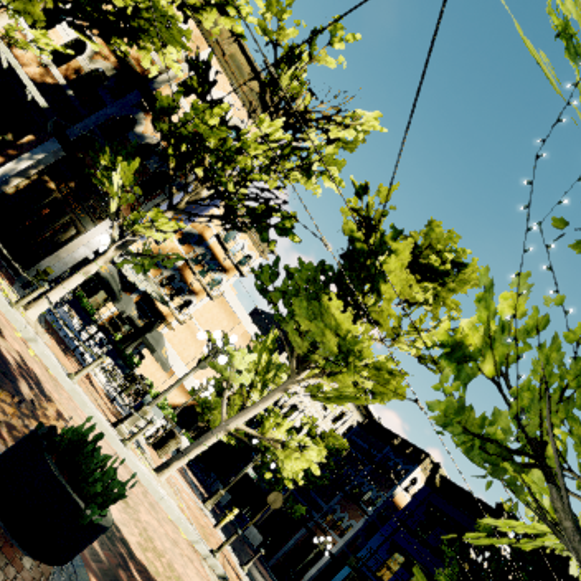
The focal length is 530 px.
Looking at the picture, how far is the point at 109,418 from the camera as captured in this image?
13321mm

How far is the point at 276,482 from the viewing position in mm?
33774

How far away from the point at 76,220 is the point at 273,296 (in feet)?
21.1

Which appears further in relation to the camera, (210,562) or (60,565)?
(210,562)

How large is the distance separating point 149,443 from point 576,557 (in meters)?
16.1

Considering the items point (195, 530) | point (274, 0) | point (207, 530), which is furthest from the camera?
point (207, 530)

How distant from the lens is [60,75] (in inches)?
572

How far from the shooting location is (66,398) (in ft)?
34.8

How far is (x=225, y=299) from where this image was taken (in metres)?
37.8

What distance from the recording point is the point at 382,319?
13.6 m

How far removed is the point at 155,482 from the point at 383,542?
22.5 m

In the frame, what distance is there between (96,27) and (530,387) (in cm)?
1295

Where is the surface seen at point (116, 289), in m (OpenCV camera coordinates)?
(-6.13, -0.09, 18.26)

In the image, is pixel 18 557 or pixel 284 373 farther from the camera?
pixel 284 373

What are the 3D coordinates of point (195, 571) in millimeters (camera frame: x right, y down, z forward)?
(-1917, 5535, 10840)

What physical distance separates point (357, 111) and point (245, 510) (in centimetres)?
3617

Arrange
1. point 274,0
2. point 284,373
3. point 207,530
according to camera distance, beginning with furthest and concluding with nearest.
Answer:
point 284,373 > point 207,530 > point 274,0

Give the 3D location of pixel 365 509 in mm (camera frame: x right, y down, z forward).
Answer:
(4593, 13523, 34359)

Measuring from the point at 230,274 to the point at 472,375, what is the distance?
3204 cm

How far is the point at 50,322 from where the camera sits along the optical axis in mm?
15284

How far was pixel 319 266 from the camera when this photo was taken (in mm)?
14000

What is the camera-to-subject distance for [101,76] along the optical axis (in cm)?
1522
